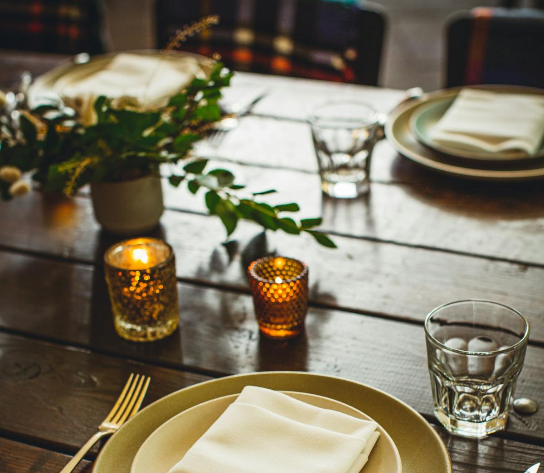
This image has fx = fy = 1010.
What's the actual width across the gold mercury glass votive holder at (142, 289)?
1: 1 centimeter 2: 6 centimeters 3: 2 centimeters 4: 4 centimeters
Answer: 2
How wide does the white ceramic pot at (128, 205) measure?
1: 7 centimeters 2: 3 centimeters
Answer: 1
4 centimeters of clearance, enough for the clear drinking glass at (475, 363)?
1: Yes 2: No
Answer: 2
Length of the straight line joining the white ceramic pot at (128, 205) and the white dinner plate at (97, 64)?
1: 12 centimeters 2: 7 centimeters 3: 41 centimeters 4: 22 centimeters
Answer: 3
length the clear drinking glass at (475, 363) please
1: 40 centimeters 2: 11 centimeters 3: 6 centimeters 4: 21 centimeters
Answer: 2
Let me know the length of the gold mercury glass votive holder at (142, 289).
1: 21 centimeters 2: 10 centimeters 3: 46 centimeters
Answer: 2
